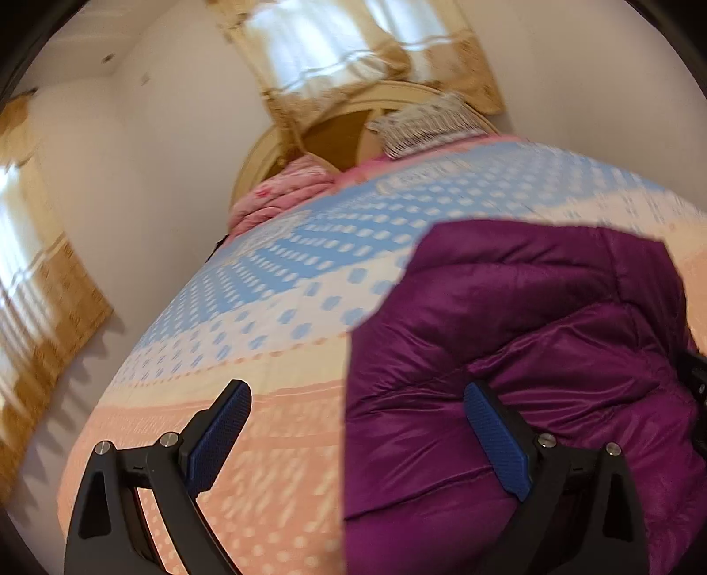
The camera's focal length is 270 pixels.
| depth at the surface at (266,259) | 671 mm |
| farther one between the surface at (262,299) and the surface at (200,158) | the surface at (200,158) |
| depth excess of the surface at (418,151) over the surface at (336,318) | 807 mm |
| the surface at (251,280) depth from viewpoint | 596 mm |
